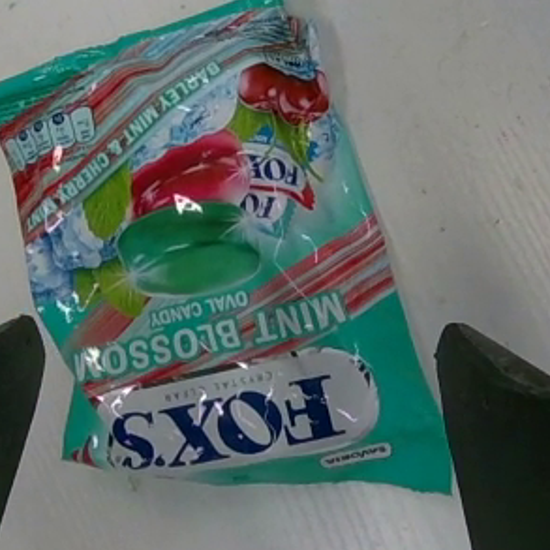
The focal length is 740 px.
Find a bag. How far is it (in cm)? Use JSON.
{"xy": [207, 265], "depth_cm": 24.1}
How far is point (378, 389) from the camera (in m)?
0.228
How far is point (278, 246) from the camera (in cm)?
23.2
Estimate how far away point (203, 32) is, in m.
0.248
